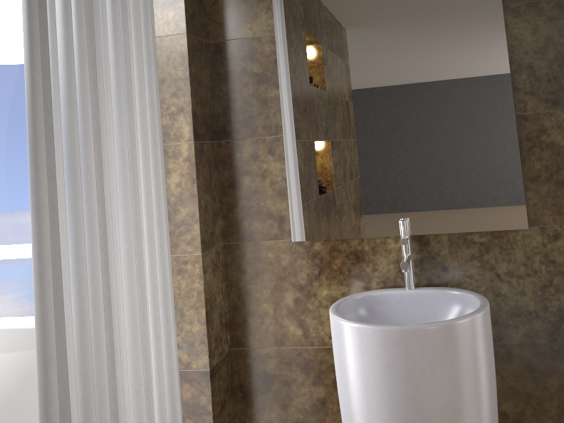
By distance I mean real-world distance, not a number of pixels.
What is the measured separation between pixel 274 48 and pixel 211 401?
1157mm

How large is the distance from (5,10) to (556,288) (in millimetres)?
1997

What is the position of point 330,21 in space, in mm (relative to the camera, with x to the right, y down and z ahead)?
(166, -647, 2030)

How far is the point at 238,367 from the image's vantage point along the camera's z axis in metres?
2.26

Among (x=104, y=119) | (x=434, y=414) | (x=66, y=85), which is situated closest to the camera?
(x=66, y=85)

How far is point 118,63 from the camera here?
4.75ft

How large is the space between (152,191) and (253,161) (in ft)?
1.94

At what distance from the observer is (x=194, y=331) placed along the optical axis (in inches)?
81.2

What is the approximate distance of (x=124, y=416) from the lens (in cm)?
144

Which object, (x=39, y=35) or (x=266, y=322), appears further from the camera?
(x=266, y=322)

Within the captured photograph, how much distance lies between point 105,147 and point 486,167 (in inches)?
47.2

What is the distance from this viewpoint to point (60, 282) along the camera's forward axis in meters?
1.22

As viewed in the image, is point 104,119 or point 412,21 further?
point 412,21

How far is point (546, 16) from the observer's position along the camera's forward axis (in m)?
1.87

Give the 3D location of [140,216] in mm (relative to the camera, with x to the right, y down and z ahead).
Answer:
(-349, 10, 1567)

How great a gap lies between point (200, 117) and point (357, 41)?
591mm

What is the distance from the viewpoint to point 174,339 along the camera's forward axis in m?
1.68

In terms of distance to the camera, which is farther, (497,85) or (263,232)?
(263,232)

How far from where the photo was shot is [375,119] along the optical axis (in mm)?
2031

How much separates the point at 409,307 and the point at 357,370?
14.6 inches

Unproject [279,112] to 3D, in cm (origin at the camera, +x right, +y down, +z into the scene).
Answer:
(-1, -34, 212)

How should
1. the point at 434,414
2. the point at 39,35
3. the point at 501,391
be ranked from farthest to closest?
1. the point at 501,391
2. the point at 434,414
3. the point at 39,35

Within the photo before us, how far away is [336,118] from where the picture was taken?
2.06 meters
